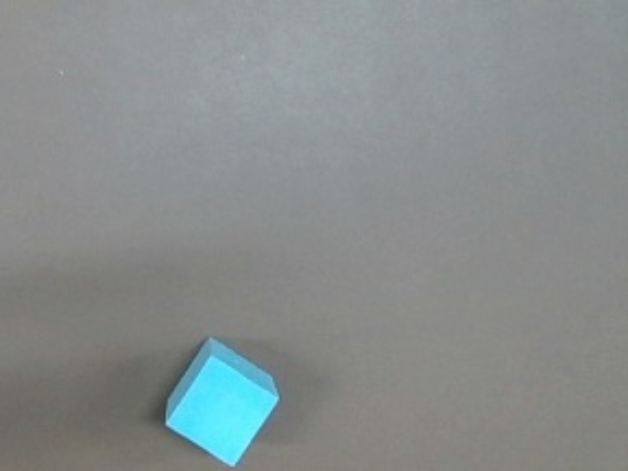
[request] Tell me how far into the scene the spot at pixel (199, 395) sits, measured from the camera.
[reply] around 0.598 m
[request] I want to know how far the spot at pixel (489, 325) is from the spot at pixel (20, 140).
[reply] around 0.389 m
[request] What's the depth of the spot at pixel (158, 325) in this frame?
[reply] around 0.644 m
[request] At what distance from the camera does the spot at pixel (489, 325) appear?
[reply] around 0.685 m
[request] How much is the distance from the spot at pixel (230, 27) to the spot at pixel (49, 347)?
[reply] around 0.281 m
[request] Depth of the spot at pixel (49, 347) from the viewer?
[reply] around 0.633 m
